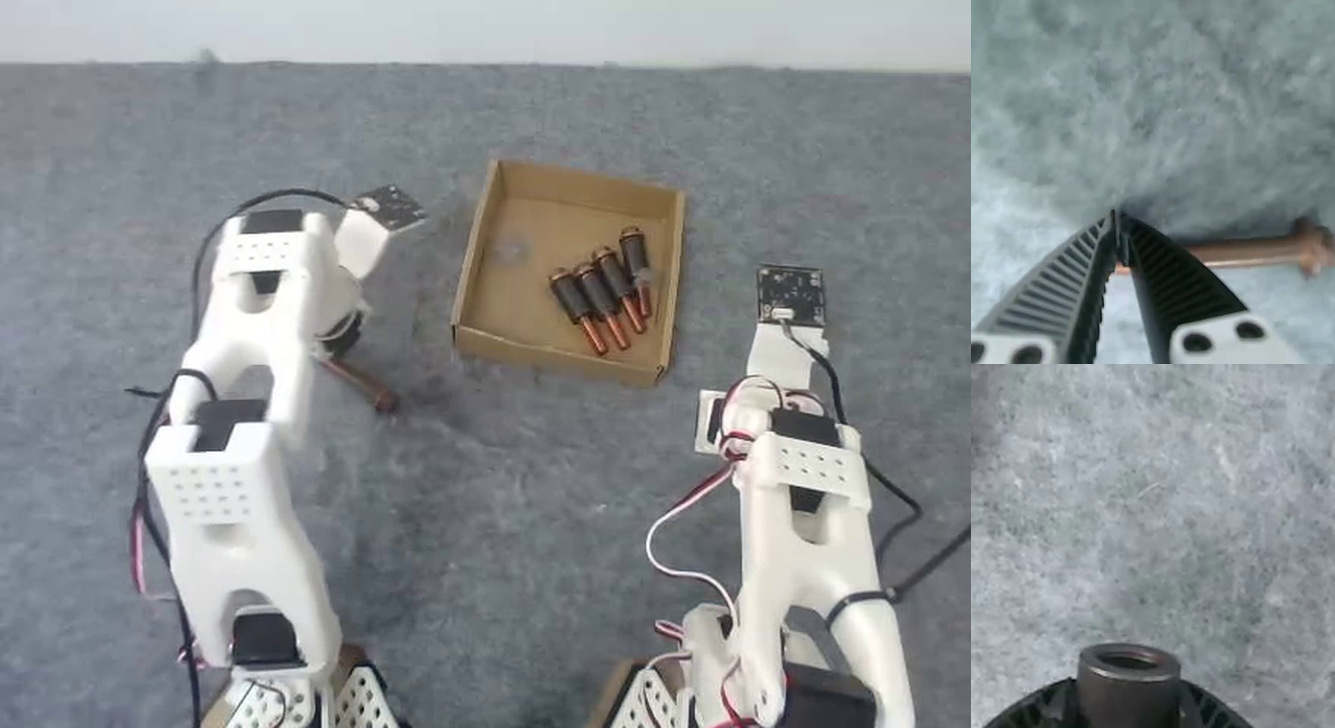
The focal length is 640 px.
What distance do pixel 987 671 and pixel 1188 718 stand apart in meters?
0.06

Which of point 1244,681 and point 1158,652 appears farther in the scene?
point 1244,681

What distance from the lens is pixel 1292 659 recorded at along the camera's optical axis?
146 mm

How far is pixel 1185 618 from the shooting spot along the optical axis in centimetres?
14.8

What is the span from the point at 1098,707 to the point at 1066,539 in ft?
0.16

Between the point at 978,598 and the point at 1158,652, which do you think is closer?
the point at 1158,652

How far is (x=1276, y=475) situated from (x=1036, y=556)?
0.06 metres

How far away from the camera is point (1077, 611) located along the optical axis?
0.15 metres

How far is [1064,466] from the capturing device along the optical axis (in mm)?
150

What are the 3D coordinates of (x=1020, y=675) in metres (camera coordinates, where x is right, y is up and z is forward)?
(-0.031, -0.030, 0.147)

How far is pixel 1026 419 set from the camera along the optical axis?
0.15m

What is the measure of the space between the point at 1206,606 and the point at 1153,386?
0.05 meters

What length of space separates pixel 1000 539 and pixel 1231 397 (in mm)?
62

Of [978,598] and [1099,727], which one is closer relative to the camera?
[1099,727]

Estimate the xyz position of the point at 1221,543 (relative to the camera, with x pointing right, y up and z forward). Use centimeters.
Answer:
(1.6, 0.0, 14.9)

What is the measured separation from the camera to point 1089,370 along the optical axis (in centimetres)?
15.1

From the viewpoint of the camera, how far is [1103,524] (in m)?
0.15

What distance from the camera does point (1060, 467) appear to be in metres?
0.15

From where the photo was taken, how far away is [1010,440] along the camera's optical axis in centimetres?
15.1

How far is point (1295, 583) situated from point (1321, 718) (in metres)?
0.03

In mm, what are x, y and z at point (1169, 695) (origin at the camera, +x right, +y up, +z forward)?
(3, -27, 117)
